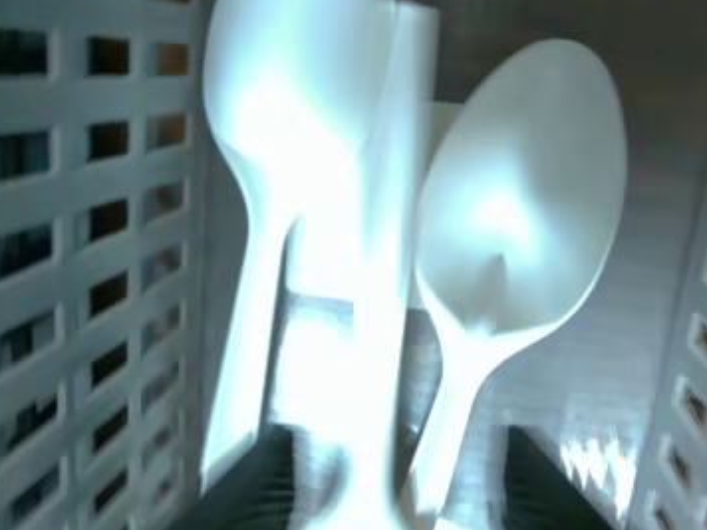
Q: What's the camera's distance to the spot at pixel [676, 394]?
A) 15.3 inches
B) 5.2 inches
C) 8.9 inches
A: B)
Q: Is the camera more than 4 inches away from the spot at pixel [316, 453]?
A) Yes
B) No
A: A)
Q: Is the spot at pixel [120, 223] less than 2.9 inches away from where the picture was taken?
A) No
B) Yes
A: A)
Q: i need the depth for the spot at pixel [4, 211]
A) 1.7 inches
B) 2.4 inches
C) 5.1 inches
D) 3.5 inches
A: D)
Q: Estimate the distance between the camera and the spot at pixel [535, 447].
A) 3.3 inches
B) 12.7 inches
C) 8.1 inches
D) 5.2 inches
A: A)
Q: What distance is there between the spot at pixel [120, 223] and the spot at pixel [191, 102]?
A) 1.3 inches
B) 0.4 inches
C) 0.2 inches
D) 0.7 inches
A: A)
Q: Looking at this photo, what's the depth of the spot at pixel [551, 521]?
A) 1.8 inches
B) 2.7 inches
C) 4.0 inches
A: B)
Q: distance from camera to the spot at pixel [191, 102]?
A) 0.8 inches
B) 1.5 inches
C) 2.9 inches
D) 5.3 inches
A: D)
